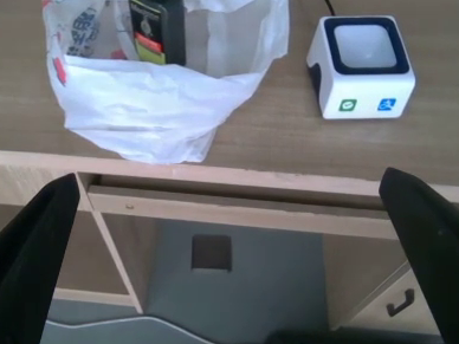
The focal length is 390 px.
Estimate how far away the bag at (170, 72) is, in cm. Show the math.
True span: about 22.5 cm
Endpoints: (49, 72), (265, 72)
Span in the image = 265 - 49 = 216 px
Depth = focal length * true span / span in the image = 390 * 22.5 / 216 = 40.6 cm
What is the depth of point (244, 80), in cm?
39.6
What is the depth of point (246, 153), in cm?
43.4
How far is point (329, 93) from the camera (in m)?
0.432
